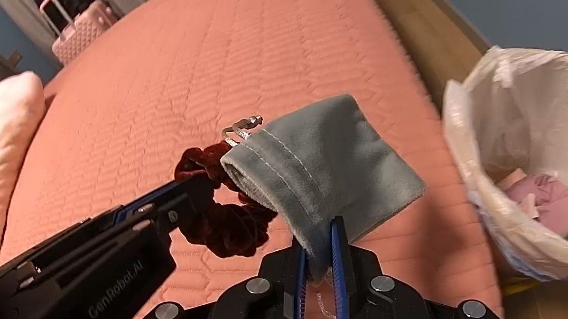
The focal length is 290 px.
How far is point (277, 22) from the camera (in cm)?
46.1
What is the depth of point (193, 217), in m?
0.15
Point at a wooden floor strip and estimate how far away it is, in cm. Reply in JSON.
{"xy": [427, 30], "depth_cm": 112.5}
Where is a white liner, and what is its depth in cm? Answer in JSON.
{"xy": [555, 105], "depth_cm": 29.7}
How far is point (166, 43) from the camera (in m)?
0.59
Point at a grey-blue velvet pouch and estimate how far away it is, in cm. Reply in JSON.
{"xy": [322, 167], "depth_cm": 12.4}
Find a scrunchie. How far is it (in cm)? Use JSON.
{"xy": [228, 219], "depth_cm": 16.3}
